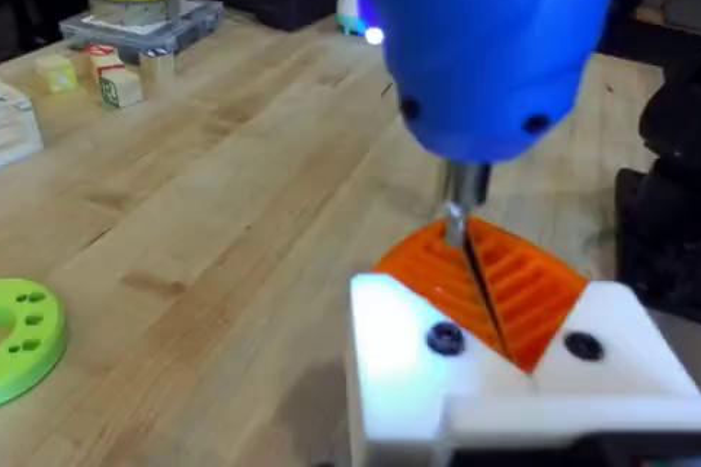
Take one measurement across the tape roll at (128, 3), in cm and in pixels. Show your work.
Actual size ≈ 9.8 cm
Edge pixels: (89, 3), (169, 3)
Apparent size = 169 - 89 = 80 px
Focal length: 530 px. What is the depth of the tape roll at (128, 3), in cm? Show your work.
Depth = focal length · actual size / apparent size = 530 · 9.8 / 80 = 64.9 cm
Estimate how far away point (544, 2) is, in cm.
8.1
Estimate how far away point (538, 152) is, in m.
0.581
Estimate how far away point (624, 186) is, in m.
0.522
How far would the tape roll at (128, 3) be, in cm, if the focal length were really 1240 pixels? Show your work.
Depth = focal length · actual size / apparent size = 1240 · 9.8 / 80 = 151.9 cm
